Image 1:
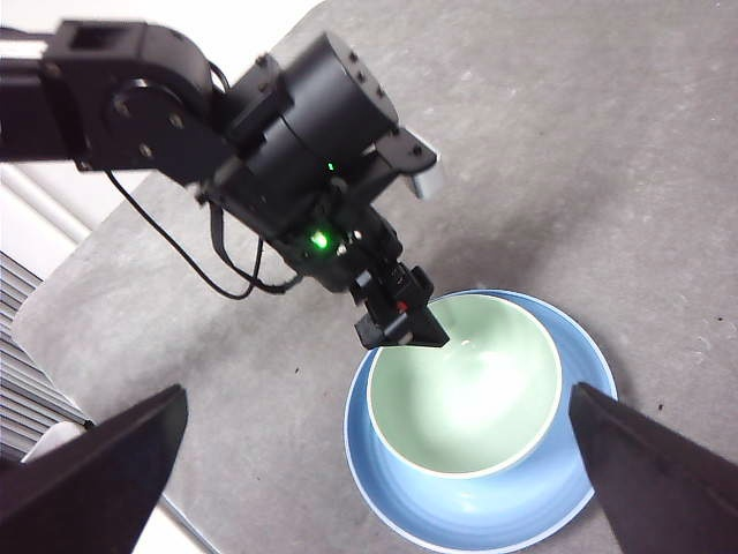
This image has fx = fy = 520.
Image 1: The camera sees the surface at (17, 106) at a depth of 22.4cm.
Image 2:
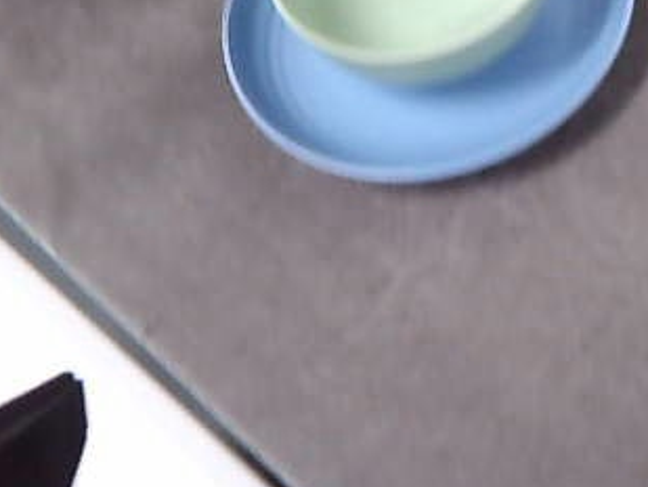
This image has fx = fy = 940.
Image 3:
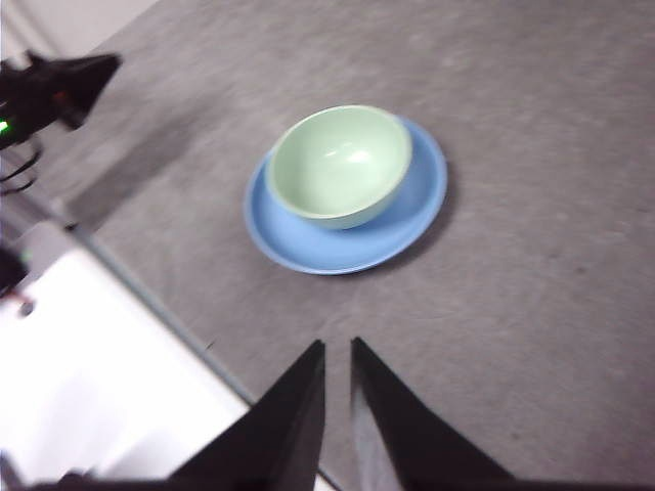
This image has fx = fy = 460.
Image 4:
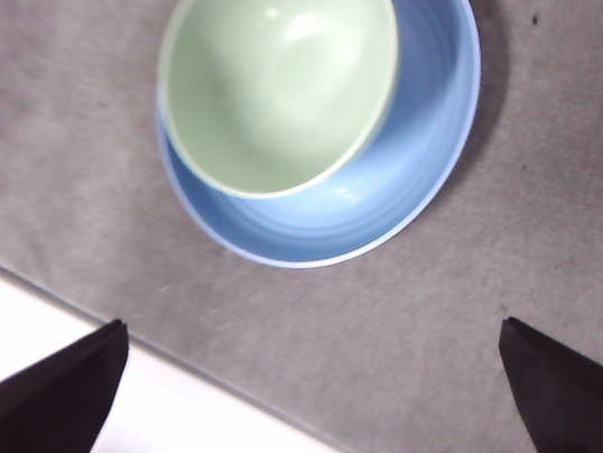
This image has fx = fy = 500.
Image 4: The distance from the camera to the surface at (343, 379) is 29.9cm.
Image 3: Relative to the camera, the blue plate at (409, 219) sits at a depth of 43.8cm.
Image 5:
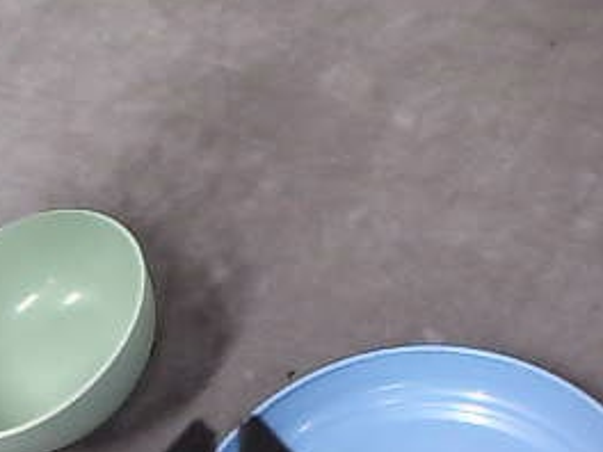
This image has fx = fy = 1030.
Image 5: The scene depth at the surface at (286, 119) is 60.5cm.
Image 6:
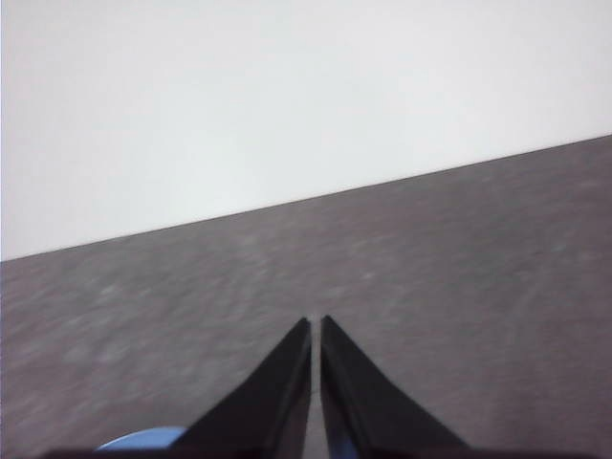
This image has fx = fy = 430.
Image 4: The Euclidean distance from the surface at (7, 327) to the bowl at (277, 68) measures 30.8cm.
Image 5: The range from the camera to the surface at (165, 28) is 70.4cm.
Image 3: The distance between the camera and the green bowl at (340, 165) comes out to 48.4cm.
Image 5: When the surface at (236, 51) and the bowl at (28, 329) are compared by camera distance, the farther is the surface at (236, 51).
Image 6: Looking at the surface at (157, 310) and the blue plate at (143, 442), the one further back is the surface at (157, 310).
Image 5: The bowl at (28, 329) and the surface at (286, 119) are 19.1cm apart.
